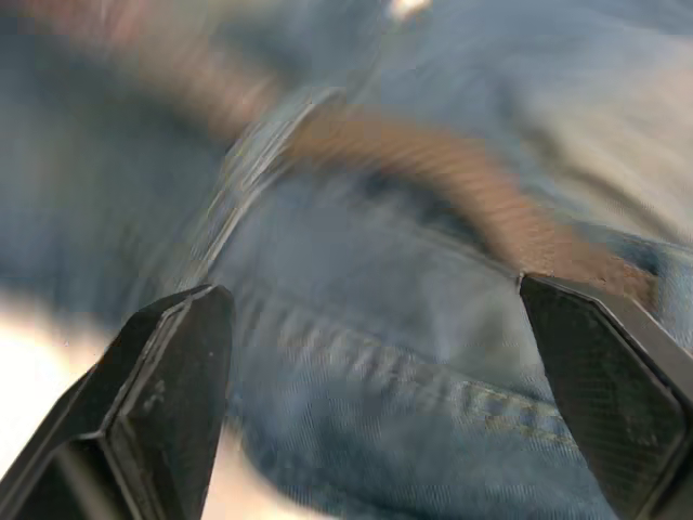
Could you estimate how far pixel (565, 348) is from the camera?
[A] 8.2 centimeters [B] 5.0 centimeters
[A] 8.2 centimeters
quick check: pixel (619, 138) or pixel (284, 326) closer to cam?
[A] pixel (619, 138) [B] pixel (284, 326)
[B] pixel (284, 326)
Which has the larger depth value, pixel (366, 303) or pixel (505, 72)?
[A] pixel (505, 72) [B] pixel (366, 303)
[A] pixel (505, 72)
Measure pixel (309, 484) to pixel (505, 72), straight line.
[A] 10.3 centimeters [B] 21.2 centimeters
[B] 21.2 centimeters
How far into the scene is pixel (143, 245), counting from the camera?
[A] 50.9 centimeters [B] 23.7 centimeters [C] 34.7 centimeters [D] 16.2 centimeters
[D] 16.2 centimeters
